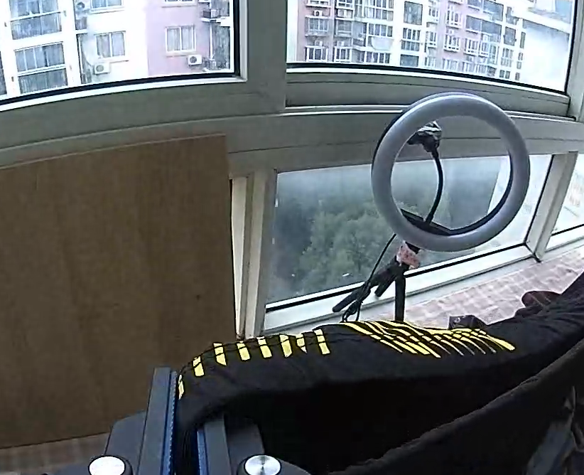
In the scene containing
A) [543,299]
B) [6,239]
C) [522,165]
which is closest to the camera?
[6,239]

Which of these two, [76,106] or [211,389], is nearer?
[211,389]

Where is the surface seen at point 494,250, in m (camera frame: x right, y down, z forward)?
(0.530, 0.026, 1.043)

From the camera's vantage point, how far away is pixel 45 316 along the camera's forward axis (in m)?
0.439

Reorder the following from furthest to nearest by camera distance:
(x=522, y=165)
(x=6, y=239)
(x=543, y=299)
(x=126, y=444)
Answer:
1. (x=543, y=299)
2. (x=522, y=165)
3. (x=6, y=239)
4. (x=126, y=444)

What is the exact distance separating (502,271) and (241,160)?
753mm

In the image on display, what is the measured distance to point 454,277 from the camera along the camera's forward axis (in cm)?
93.2

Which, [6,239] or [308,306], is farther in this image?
[308,306]

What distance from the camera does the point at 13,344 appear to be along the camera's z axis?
0.432m

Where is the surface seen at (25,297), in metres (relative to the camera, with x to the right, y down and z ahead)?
(-0.293, 0.066, 0.417)

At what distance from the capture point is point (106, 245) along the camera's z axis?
457 millimetres

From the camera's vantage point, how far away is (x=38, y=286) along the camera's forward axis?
0.420 m

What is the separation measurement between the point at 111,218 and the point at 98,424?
319mm

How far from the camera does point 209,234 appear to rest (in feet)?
1.684

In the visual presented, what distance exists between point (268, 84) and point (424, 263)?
1.989ft

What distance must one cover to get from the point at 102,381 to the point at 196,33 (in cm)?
46.7

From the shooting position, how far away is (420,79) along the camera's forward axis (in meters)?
0.626

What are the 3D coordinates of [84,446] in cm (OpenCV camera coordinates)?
(-28.6, 30.4, 52.4)

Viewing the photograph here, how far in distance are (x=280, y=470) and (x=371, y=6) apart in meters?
0.644

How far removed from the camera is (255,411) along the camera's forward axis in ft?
0.355

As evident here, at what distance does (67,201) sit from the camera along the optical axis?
413mm

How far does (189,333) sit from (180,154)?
0.242 meters
